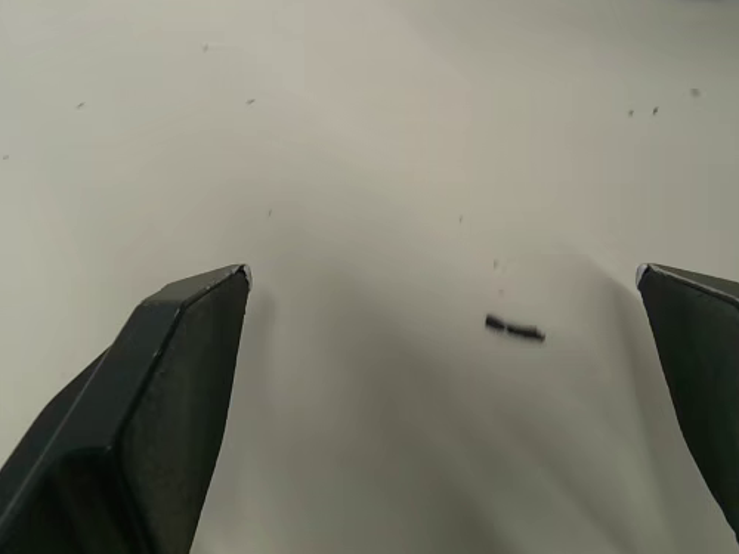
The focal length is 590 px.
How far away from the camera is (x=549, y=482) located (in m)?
0.095

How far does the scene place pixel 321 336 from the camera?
0.111m

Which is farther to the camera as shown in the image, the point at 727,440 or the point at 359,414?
the point at 359,414

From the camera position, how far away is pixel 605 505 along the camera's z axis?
0.093 meters

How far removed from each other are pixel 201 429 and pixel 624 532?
0.218 feet

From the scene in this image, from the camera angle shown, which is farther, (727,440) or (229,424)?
(229,424)

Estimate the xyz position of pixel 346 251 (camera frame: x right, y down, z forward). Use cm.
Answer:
(-0.5, -0.5, 11.9)

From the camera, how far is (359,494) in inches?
3.78

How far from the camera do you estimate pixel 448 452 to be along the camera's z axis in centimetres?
9.9

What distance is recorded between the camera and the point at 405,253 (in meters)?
0.118

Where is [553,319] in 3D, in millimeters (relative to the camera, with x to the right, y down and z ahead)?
(34, 8, 108)

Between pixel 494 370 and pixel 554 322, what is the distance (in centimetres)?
1.5

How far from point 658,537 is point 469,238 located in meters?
0.062

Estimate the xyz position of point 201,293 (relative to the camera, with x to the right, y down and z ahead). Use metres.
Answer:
(-0.023, 0.002, 0.083)

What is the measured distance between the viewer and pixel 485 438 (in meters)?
0.100

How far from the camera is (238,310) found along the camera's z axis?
0.315ft

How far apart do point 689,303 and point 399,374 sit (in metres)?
0.049

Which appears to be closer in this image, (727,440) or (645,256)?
(727,440)

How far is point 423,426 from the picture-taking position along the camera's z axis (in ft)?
0.333

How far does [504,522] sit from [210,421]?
49 millimetres
